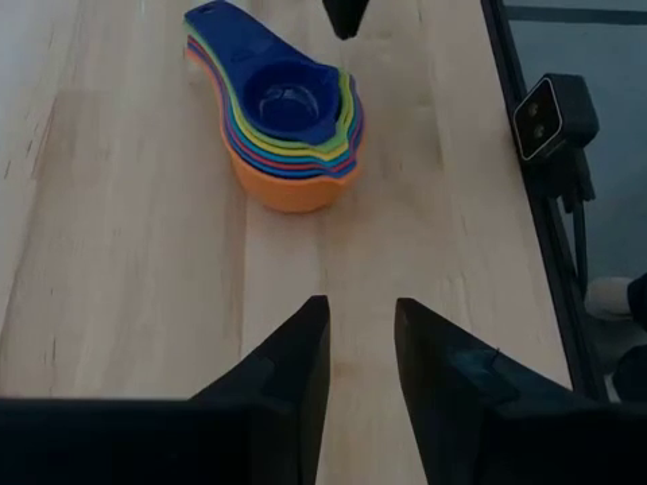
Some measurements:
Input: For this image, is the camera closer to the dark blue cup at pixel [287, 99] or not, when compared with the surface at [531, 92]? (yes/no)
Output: yes
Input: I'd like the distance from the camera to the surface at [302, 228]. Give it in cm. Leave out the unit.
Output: 29.0
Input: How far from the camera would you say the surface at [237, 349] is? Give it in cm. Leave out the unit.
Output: 25.8
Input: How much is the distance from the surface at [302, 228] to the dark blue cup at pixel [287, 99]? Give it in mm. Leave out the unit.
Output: 82
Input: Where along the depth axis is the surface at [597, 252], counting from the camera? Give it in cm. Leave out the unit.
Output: 117.1
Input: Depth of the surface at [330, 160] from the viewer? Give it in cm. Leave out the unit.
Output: 23.6
